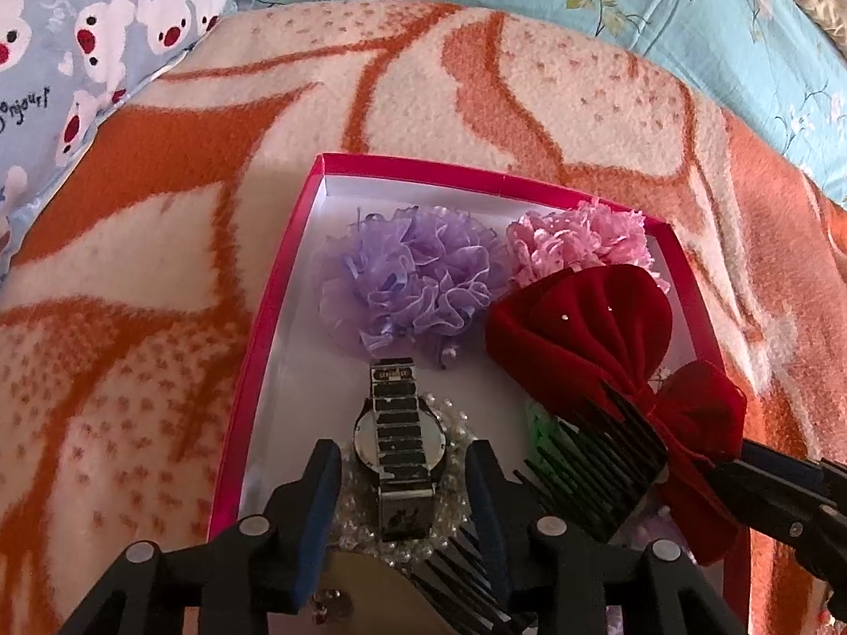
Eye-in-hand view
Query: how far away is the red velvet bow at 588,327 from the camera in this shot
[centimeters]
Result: 13.6 cm
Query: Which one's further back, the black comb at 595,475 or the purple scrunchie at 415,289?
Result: the purple scrunchie
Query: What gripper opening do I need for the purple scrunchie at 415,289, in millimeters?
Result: 67 mm
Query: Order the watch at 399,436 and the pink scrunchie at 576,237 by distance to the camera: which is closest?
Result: the watch
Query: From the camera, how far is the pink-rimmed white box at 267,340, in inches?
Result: 5.5 in
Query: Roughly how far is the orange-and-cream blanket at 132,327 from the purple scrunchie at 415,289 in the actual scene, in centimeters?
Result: 13.2 cm
